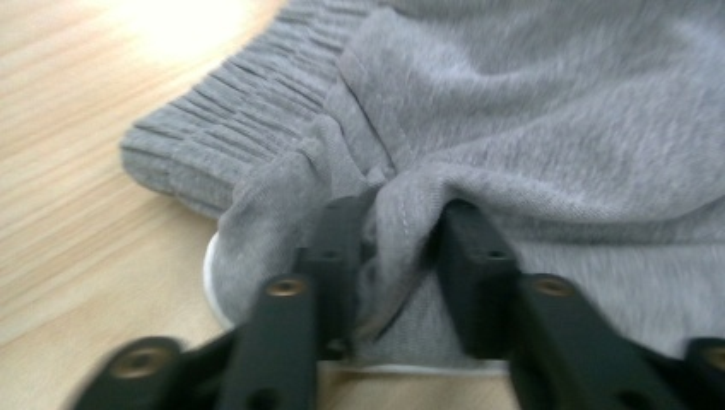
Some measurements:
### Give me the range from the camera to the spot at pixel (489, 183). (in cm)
approximately 9.3 centimetres

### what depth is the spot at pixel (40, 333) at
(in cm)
approximately 10.3 centimetres

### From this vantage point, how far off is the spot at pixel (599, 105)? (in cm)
approximately 10.2 centimetres

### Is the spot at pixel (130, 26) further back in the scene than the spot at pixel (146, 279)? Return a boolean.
true

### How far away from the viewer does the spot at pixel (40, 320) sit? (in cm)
approximately 10.4 centimetres

